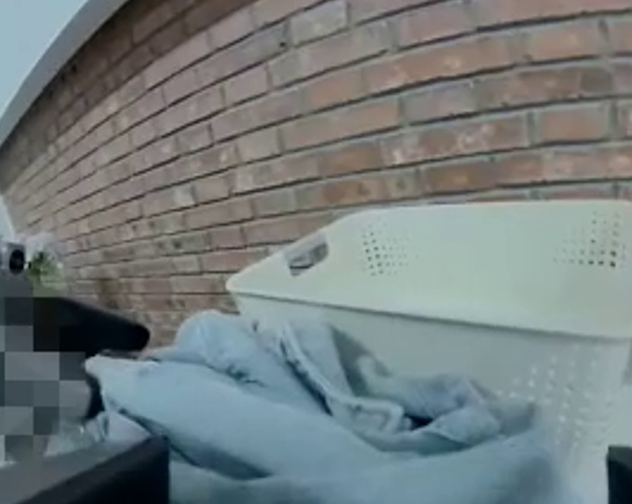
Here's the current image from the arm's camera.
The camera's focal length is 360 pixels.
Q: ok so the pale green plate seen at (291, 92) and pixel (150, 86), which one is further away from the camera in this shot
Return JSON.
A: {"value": null}
